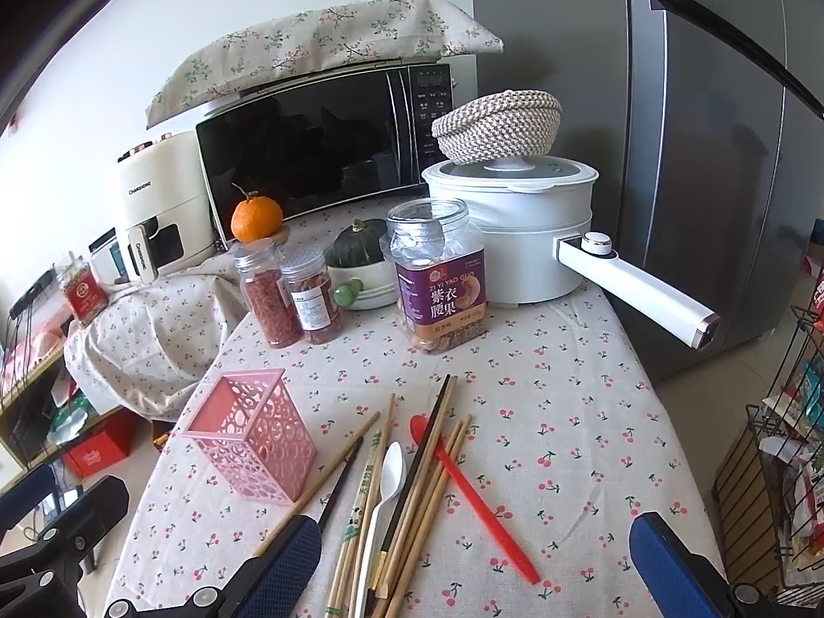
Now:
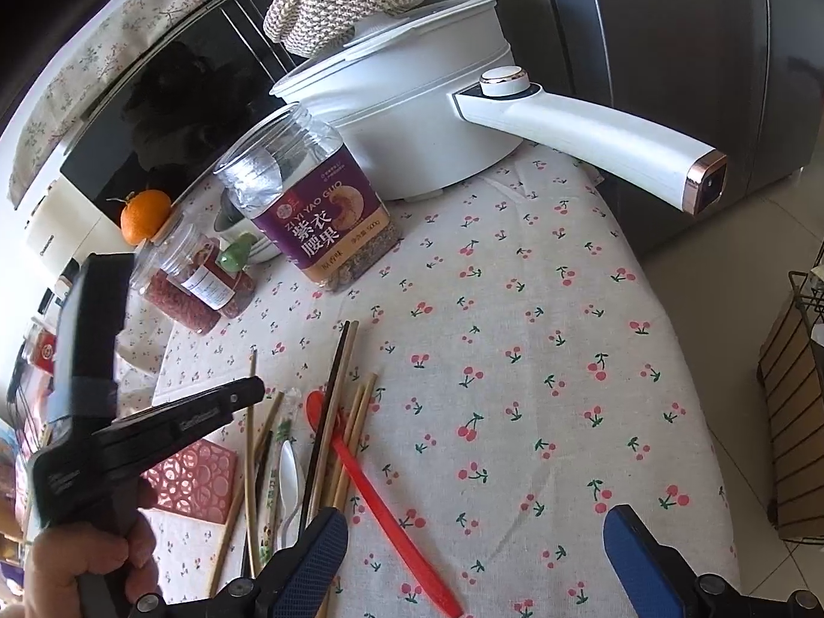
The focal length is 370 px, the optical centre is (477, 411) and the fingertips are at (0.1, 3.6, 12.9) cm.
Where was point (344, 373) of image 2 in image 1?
[445, 410]
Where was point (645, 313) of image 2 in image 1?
[656, 410]
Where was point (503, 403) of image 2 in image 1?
[568, 447]
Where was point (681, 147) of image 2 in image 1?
[694, 309]
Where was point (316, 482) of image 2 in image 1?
[418, 479]
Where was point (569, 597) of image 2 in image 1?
[617, 566]
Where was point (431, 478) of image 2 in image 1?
[518, 487]
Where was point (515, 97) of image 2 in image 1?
[601, 257]
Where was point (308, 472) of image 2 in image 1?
[409, 472]
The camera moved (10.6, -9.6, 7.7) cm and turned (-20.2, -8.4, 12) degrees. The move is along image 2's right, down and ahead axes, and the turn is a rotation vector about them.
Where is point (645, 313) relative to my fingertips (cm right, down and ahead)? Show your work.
Same point in image 1: (656, 410)
Lens distortion: significant, but it mostly cancels in the depth
With the camera's turn undone = (656, 410) rotated by (20.2, 8.4, -12) degrees = (729, 215)
Disparity in y = 215 − 313 = -98 px
Pixels from centre = 215 − 411 = -196 px
Depth = (focal length × move down − pixels from centre × move ahead) / disparity = (370 × (-9.6) − (-196) × 7.7) / (-98) = (-3552 − (-1509.2)) / (-98) = -2042.8 / (-98) = 20.8 cm
Right of the camera ≈ 10.5 cm
Down from the camera ≈ -6.1 cm
Offset = (right, down, depth) − fingertips = (10.5, -6.1, 20.8) − (0.1, 3.6, 12.9) = (10.4, -9.7, 7.9) cm
Would the fingertips close on that exact spot? no
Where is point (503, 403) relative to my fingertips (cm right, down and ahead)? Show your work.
Same point in image 1: (568, 447)
Lens distortion: small
With the camera's turn undone = (568, 447) rotated by (20.2, 8.4, -12) degrees = (625, 285)
Disparity in x = 625 − 503 = 122 px
Pixels from centre = 625 − 477 = 148 px
Depth = (focal length × move right − pixels from centre × move ahead) / disparity = (370 × 10.6 − 148 × 7.7) / 122 = (3922 − 1139.6) / 122 = 2782.4 / 122 = 22.8 cm
Right of the camera = (x − centre x) × depth / focal length = (503 − 477) × 22.8 / 370 = 1.6 cm
Down from the camera = (y − centre y) × depth / focal length = (403 − 411) × 22.8 / 370 = -0.5 cm
Offset = (right, down, depth) − fingertips = (1.6, -0.5, 22.8) − (0.1, 3.6, 12.9) = (1.5, -4.1, 9.9) cm
Would the fingertips close on that exact spot? no
